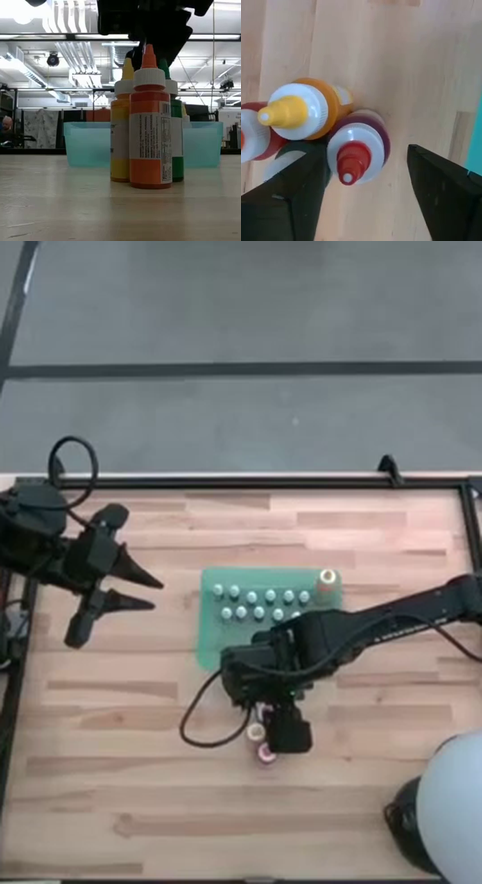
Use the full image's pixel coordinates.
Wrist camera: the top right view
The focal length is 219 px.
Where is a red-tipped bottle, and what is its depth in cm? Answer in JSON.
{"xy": [355, 150], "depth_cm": 9.3}
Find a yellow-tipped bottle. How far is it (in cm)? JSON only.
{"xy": [306, 110], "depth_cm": 9.9}
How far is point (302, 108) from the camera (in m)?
0.097
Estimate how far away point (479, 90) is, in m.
0.179
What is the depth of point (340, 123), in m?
0.116
